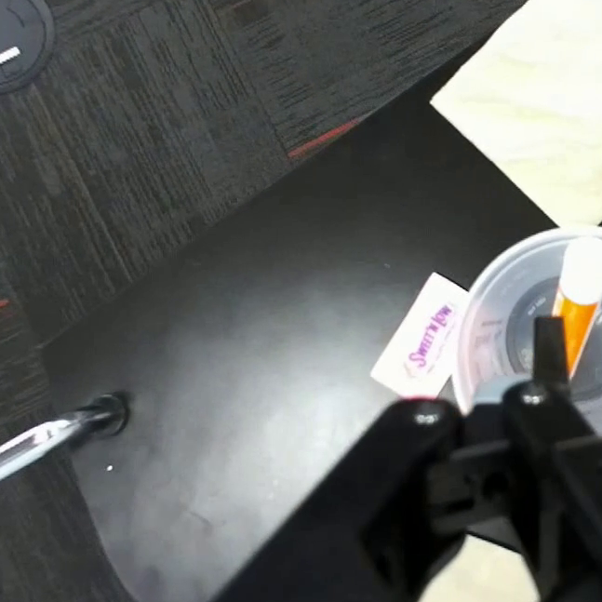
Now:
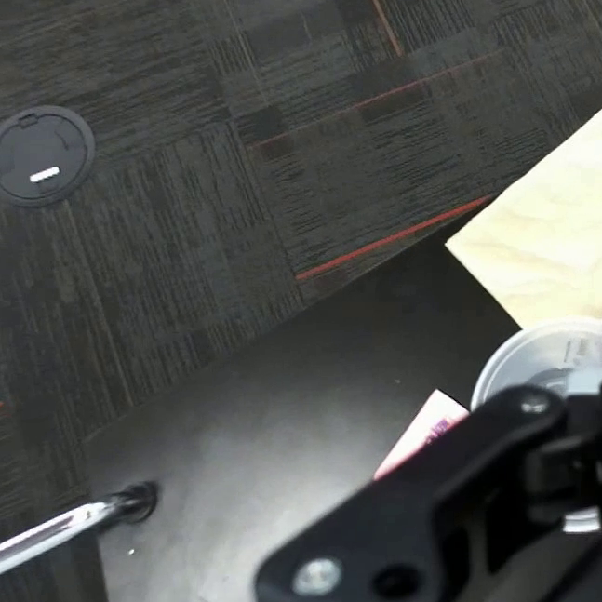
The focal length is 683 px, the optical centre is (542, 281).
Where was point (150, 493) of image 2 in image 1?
[120, 405]
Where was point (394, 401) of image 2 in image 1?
[387, 288]
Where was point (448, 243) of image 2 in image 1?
[435, 100]
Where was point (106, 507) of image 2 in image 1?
[70, 424]
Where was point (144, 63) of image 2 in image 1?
out of view
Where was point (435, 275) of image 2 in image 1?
[423, 140]
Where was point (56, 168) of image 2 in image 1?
[16, 49]
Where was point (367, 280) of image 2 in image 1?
[339, 148]
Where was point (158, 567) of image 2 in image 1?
[142, 481]
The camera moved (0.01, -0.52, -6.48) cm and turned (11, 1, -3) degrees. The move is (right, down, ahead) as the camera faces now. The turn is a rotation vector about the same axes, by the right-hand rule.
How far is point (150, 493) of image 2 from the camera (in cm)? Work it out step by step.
Match in image 1: (120, 405)
Lens distortion: small
With the camera's turn undone = (120, 405) rotated by (-11, -1, 3) degrees = (70, 525)
Parallax in x = 70 − 150 = -80 px
Pixels from centre = 70 − 542 = -472 px
Depth = (focal length × move right − pixels from centre × move ahead) ÷ parallax = (683 × 0.01 − (-472) × (-6.48)) ÷ (-80) = (6.83 − 3058.56) ÷ (-80) = -3051.73 ÷ (-80) = 38.1 cm
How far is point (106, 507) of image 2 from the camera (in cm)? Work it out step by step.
Match in image 1: (70, 424)
Lens distortion: small
With the camera's turn undone = (70, 424) rotated by (-11, -1, 3) degrees = (13, 543)
Parallax in x = 13 − 106 = -93 px
Pixels from centre = 13 − 542 = -529 px
Depth = (focal length × move right − pixels from centre × move ahead) ÷ parallax = (683 × 0.01 − (-529) × (-6.48)) ÷ (-93) = (6.83 − 3427.92) ÷ (-93) = -3421.09 ÷ (-93) = 36.8 cm
